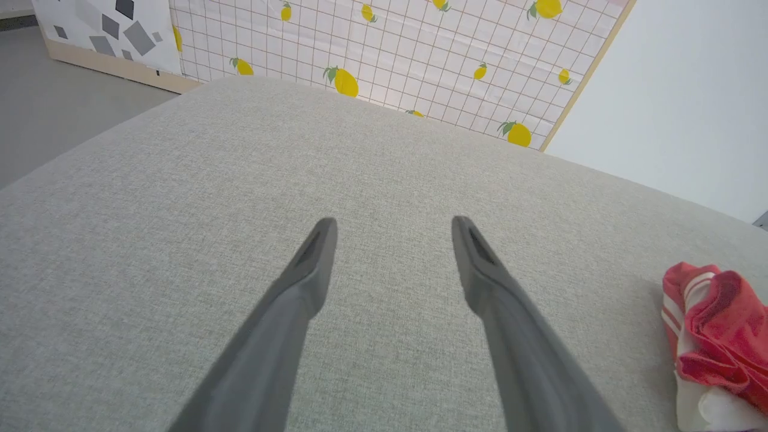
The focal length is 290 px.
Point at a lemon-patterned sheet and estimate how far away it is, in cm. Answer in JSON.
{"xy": [476, 65], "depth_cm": 83.7}
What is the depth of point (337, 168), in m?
0.284
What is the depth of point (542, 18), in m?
0.747
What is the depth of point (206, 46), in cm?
89.6
